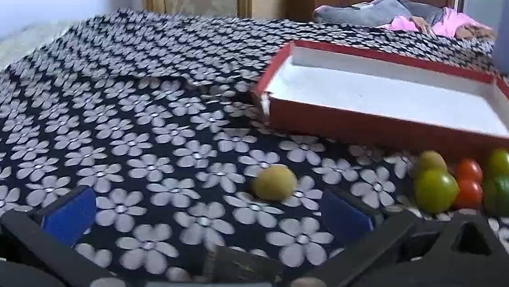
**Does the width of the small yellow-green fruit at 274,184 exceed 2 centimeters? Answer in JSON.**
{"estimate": true}

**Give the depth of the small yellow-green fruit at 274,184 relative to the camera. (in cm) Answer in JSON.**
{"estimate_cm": 22.9}

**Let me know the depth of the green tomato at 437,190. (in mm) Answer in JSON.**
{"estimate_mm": 198}

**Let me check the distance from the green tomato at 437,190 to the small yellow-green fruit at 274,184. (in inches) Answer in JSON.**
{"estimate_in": 4.8}

